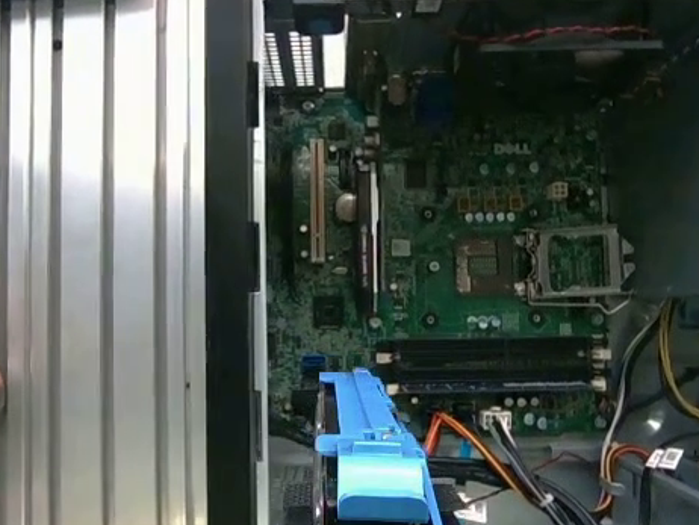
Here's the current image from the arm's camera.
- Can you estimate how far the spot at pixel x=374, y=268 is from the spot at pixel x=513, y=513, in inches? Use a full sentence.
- The estimated distance from the spot at pixel x=374, y=268 to the spot at pixel x=513, y=513 is 8.3 in.
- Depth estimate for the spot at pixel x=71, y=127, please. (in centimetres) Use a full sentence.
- The spot at pixel x=71, y=127 sits 44.7 cm from the camera.
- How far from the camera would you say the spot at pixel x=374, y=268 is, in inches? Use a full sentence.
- The depth of the spot at pixel x=374, y=268 is 13.9 in.
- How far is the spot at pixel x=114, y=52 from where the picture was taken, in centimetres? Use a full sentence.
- The spot at pixel x=114, y=52 is at a depth of 45.4 cm.
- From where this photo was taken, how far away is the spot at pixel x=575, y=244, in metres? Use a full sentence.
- The spot at pixel x=575, y=244 lies at roughly 0.424 m from the camera.
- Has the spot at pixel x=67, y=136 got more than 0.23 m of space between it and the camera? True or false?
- true
